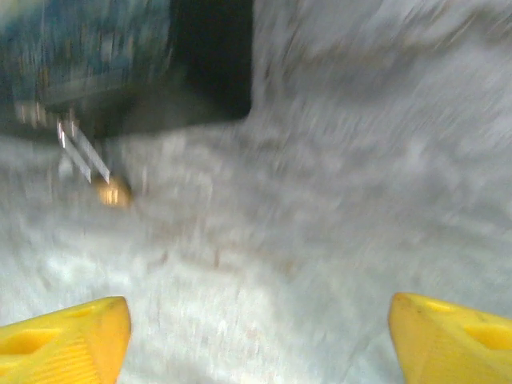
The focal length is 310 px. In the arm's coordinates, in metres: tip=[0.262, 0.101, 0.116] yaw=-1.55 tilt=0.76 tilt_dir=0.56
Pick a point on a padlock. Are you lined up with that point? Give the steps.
Padlock: pixel (112, 192)
Spot straight below the gripper: (335, 280)
Offset right in the picture ≈ -0.162 m
Offset up in the picture ≈ 0.065 m
Picture right, in the arm's axes = (cos(yaw), sin(yaw)) = (cos(-1.55), sin(-1.55)) = (0.021, -1.000)
Picture up, in the arm's axes = (-sin(yaw), cos(yaw)) = (1.000, 0.021)
Move = offset right * picture right + offset up * picture up = -0.162 * (0.021, -1.000) + 0.065 * (1.000, 0.021) = (0.062, 0.163) m
Goal = tip + move = (0.262, 0.101) + (0.062, 0.163) = (0.324, 0.264) m
Length of the move = sqrt(0.062^2 + 0.163^2) = 0.174 m
Lined up (within 0.02 m)? 0.174 >= 0.02, so no
